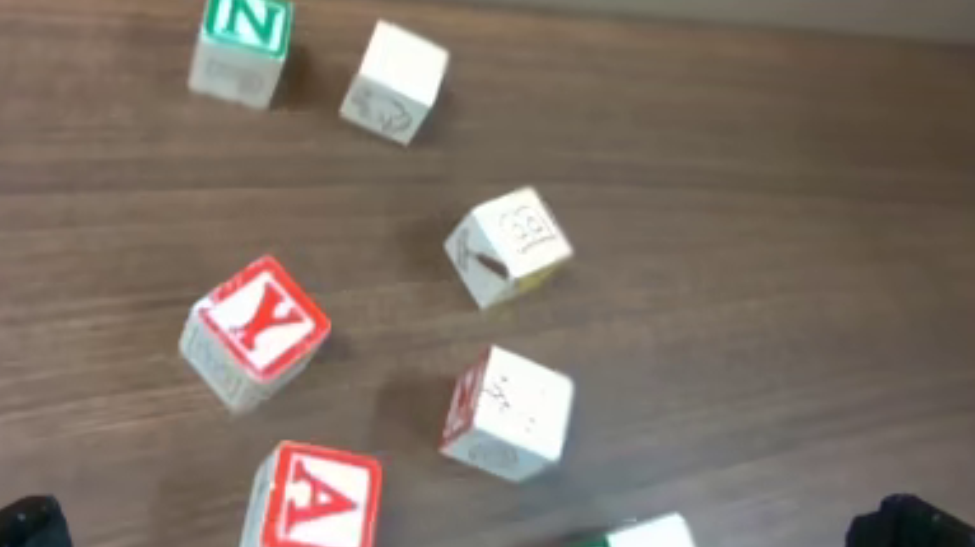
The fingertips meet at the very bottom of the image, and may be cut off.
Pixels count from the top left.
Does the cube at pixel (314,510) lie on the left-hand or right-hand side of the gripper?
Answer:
left
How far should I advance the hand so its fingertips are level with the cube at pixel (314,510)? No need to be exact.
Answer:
0.10 metres
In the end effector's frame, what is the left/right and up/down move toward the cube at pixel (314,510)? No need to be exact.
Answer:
0.04 metres left, 0.09 metres down
